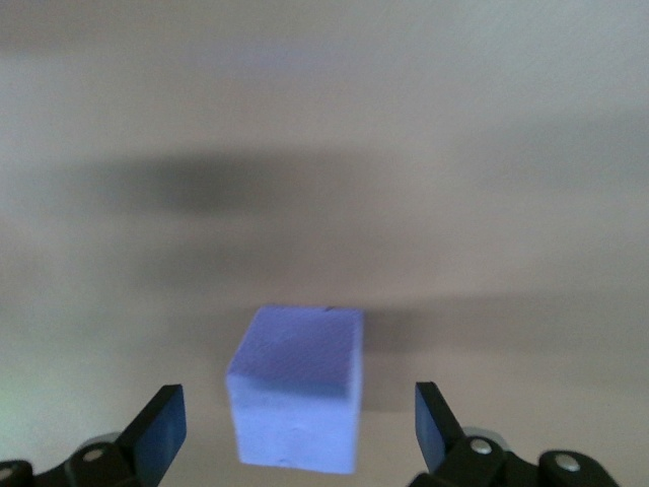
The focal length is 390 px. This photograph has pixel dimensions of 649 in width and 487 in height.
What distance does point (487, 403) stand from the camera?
0.769 ft

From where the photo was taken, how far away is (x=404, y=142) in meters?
0.183

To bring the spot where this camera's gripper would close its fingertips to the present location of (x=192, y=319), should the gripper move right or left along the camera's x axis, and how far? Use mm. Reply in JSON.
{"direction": "left", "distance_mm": 72}

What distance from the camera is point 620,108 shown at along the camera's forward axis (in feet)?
0.541

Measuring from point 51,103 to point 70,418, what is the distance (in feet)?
0.763

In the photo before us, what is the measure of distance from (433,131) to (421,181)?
2.4 cm

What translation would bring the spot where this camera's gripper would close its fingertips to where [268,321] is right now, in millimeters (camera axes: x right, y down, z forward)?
(-21, -18, 49)

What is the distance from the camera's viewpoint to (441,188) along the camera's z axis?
18.9 centimetres

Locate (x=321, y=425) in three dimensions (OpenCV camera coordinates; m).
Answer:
(-0.002, 0.080, 0.174)

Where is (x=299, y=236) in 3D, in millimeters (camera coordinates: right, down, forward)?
(-15, -4, 210)

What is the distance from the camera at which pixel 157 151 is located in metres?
0.202

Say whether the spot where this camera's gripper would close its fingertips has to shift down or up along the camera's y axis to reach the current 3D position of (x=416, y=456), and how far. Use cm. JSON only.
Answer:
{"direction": "down", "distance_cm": 8.2}

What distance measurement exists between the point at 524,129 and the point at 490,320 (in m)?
0.100

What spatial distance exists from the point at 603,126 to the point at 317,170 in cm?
12.8

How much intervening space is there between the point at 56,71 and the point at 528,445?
1.113 feet

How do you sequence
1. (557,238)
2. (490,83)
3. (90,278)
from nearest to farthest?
(490,83) → (557,238) → (90,278)

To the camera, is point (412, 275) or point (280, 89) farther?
point (412, 275)

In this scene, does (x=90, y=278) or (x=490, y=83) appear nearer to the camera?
(x=490, y=83)

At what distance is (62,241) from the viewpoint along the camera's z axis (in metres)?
0.232

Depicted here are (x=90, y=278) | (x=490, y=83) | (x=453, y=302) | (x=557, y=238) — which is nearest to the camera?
(x=490, y=83)

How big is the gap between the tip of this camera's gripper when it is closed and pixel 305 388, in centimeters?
0.7

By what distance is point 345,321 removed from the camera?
0.212 metres

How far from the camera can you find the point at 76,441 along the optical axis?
30.6 centimetres

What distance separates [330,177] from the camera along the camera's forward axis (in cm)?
19.5

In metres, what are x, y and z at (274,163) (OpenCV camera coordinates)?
(-0.026, -0.041, 0.196)

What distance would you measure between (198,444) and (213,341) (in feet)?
0.325

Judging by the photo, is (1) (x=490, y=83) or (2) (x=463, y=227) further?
(2) (x=463, y=227)
